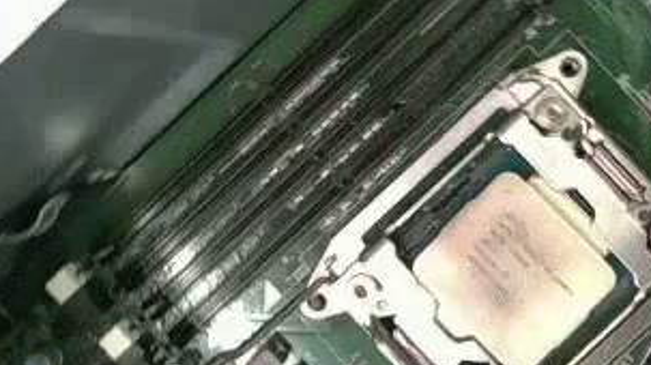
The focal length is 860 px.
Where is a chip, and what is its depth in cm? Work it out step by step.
Pixel: (514, 273)
Edges: (451, 332), (573, 220)
Size in pixels = sqrt((573 - 451)^2 + (332 - 220)^2) = 166 px
Actual size: about 4.4 cm
Distance from the camera = focal length * actual size / size in pixels = 860 * 4.4 / 166 = 22.8 cm
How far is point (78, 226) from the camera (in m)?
0.234
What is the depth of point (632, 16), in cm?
23.2
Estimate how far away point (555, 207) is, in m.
0.226
